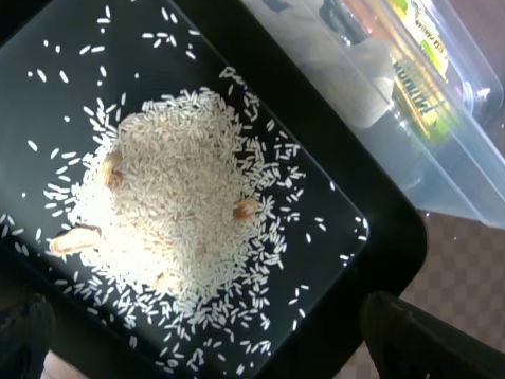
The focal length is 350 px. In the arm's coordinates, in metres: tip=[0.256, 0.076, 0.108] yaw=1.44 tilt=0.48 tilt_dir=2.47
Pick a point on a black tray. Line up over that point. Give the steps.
Black tray: pixel (384, 266)
Where the gripper would land: (153, 236)
Gap right in the image ~ 0.151 m
Gap up in the image ~ -0.023 m
Image right, in the arm's axes = (cos(yaw), sin(yaw)) = (cos(1.44), sin(1.44)) = (0.130, 0.991)
Image up, in the arm's axes = (-sin(yaw), cos(yaw)) = (-0.991, 0.130)
Move = gap right * image right + gap up * image up = 0.151 * (0.130, 0.991) + (-0.023) * (-0.991, 0.130) = (0.042, 0.147) m
New position = tip + move = (0.256, 0.076) + (0.042, 0.147) = (0.298, 0.223) m
Distance to move = sqrt(0.042**2 + 0.147**2) = 0.153 m
Lined up already (within 0.02 m)? 0.153 >= 0.02, so no
